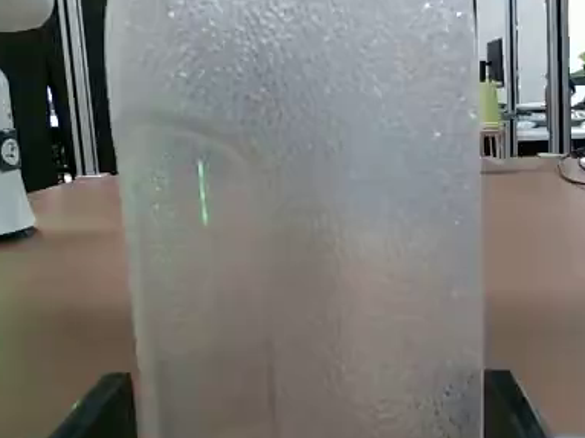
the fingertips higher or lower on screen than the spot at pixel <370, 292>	lower
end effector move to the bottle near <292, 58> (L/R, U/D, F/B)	0.1 inches to the left; 3.1 inches up; 1.3 inches back
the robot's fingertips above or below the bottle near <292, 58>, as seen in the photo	below
